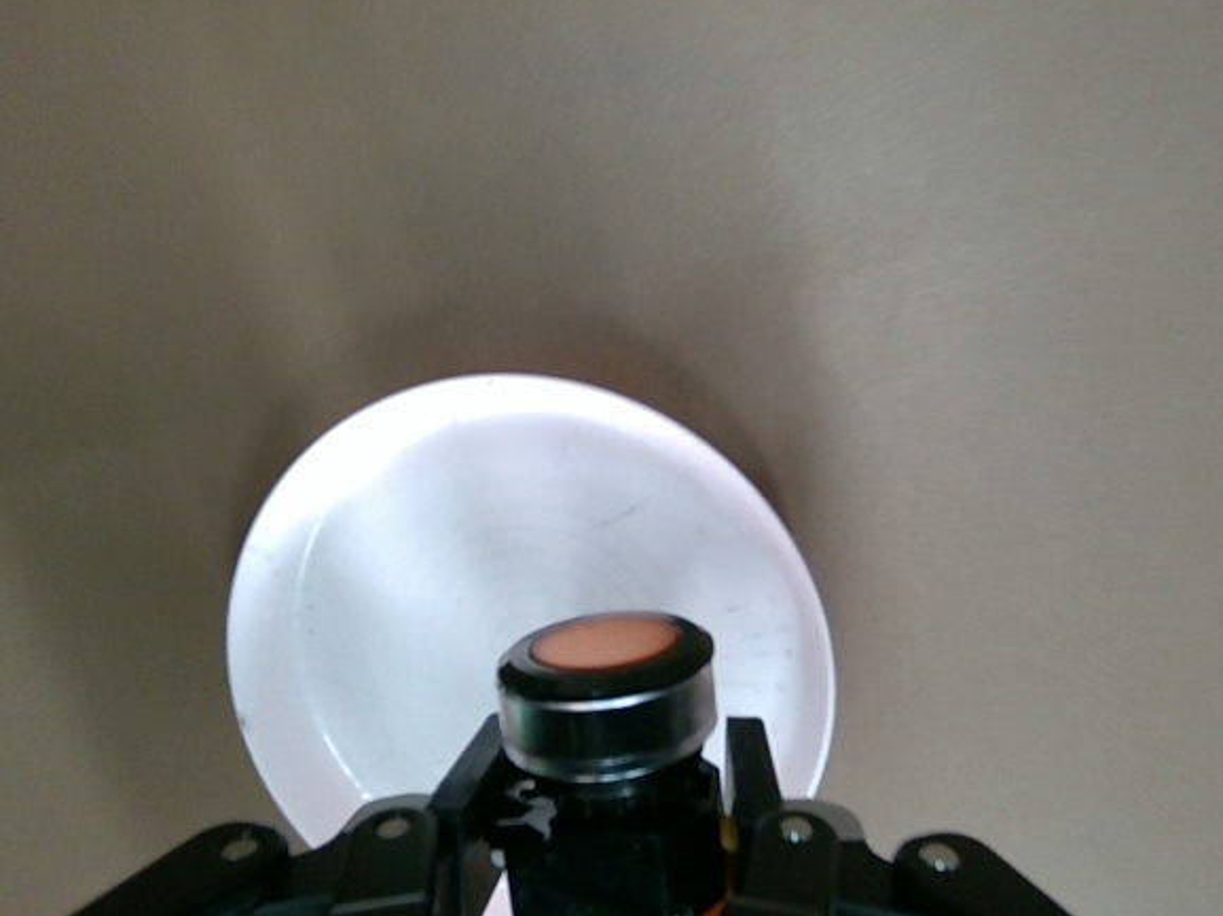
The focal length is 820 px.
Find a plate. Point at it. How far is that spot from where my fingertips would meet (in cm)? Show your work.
Where the fingertips would meet: pixel (628, 765), depth ≈ 16.4 cm
Plate: pixel (477, 510), depth ≈ 25.2 cm
Ahead = object depth - fingertip depth = 25.2 - 16.4 = 8.8 cm
Right of the fingertips ≈ -5.2 cm
Down from the fingertips ≈ -4.6 cm
Distance = sqrt(ahead^2 + right^2 + down^2) = sqrt(8.8^2 + (-5.2)^2 + (-4.6)^2) = 11.2 cm
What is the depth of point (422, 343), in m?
0.247
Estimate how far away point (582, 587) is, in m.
0.254
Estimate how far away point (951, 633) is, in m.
0.250
